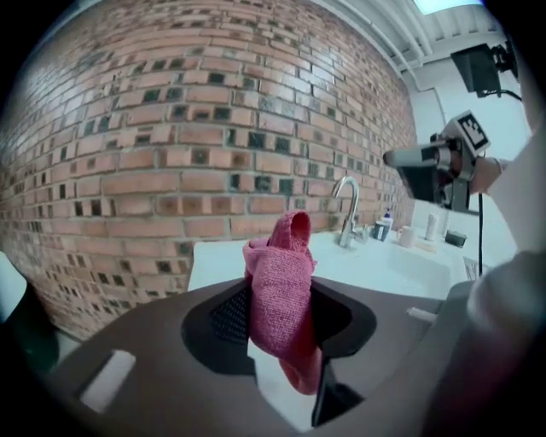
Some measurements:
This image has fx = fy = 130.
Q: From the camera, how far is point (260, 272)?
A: It's about 72mm away.
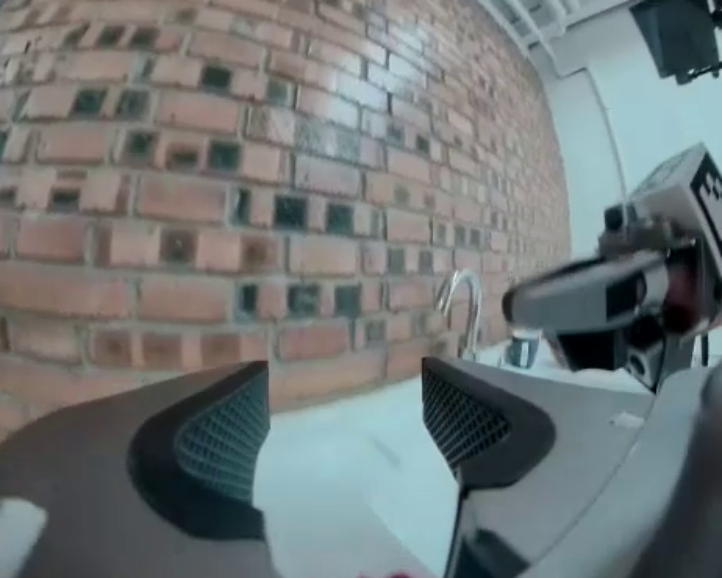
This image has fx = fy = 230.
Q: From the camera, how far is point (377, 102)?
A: It's about 363mm away.
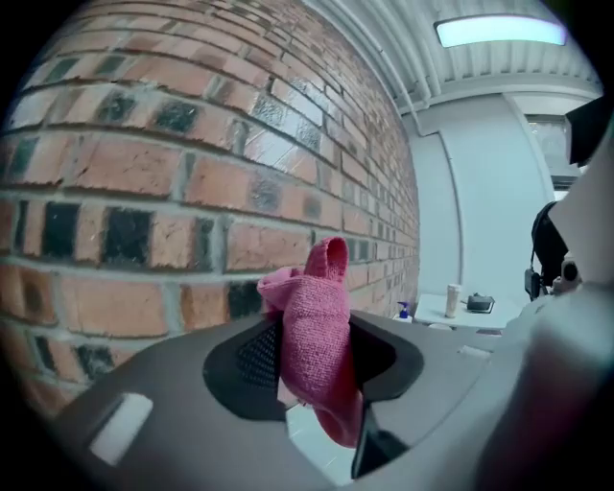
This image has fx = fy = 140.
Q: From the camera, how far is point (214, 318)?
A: It's about 121mm away.
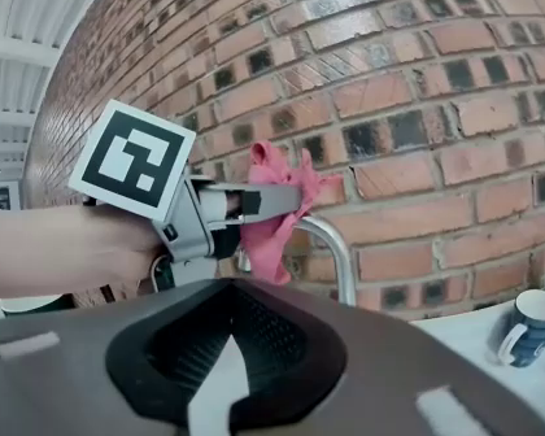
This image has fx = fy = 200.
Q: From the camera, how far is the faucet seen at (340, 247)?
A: It's about 228mm away.
